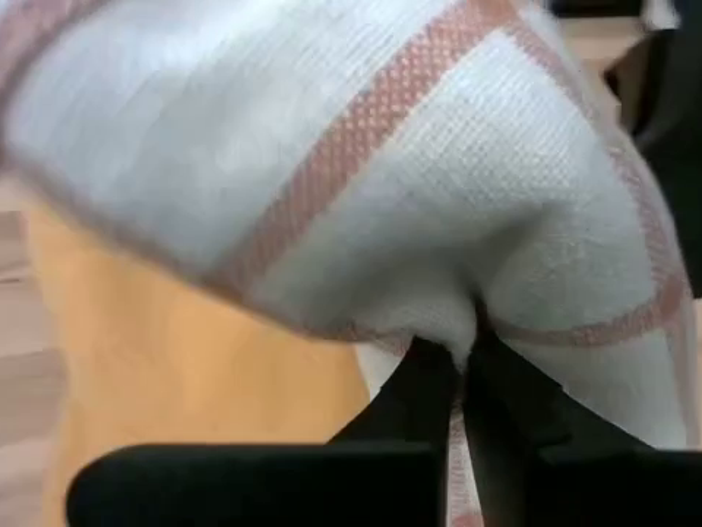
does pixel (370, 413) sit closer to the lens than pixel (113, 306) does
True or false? true
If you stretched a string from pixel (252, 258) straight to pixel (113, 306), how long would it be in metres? 0.221 metres
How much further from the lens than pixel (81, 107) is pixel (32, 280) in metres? 0.195 metres
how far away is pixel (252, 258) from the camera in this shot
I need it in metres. 0.081 metres
